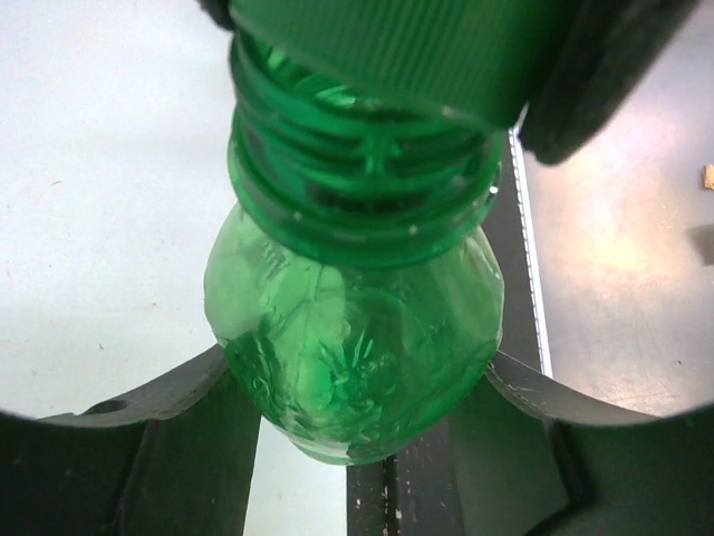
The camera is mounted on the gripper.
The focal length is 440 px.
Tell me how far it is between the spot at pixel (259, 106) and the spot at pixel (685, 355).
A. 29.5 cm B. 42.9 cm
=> B. 42.9 cm
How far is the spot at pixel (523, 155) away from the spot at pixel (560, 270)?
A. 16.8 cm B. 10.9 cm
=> B. 10.9 cm
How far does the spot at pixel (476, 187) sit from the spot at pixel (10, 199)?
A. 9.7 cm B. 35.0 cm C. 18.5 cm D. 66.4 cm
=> B. 35.0 cm
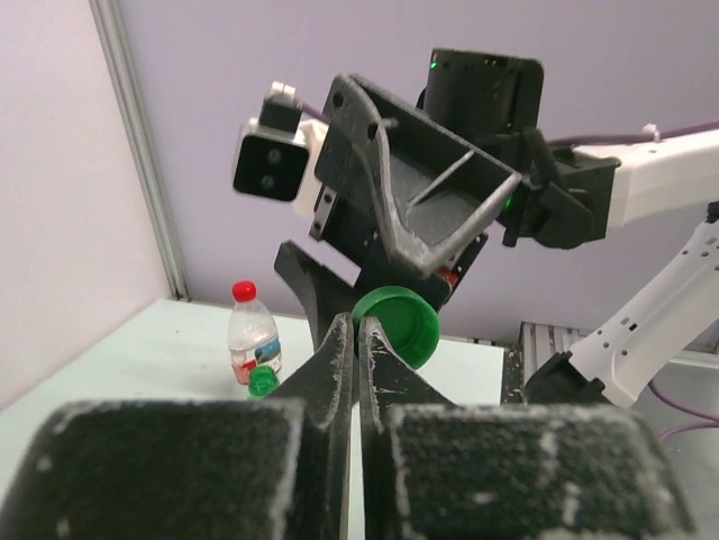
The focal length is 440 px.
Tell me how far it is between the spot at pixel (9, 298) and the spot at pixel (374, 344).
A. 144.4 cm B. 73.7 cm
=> B. 73.7 cm
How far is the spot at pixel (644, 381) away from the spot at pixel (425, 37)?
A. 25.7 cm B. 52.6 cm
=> B. 52.6 cm
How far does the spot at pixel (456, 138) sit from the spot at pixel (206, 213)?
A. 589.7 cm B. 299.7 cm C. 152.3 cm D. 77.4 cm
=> D. 77.4 cm
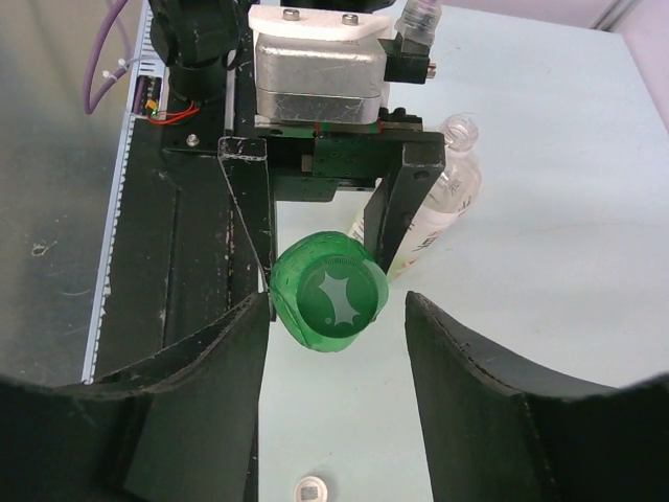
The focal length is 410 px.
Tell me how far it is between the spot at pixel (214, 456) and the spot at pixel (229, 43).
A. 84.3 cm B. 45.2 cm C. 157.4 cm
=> B. 45.2 cm
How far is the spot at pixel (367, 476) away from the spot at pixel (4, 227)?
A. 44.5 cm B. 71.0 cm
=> A. 44.5 cm
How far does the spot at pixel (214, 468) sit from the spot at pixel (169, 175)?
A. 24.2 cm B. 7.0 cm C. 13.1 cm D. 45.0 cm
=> D. 45.0 cm
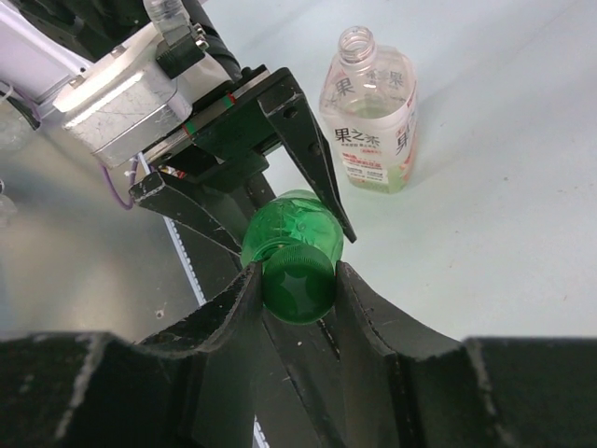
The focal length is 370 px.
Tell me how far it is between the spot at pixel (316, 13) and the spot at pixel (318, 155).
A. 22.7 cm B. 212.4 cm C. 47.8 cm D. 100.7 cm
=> C. 47.8 cm
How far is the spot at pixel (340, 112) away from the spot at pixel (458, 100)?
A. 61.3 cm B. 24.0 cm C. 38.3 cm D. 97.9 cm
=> B. 24.0 cm
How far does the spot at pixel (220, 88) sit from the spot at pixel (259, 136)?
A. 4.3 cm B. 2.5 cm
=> A. 4.3 cm
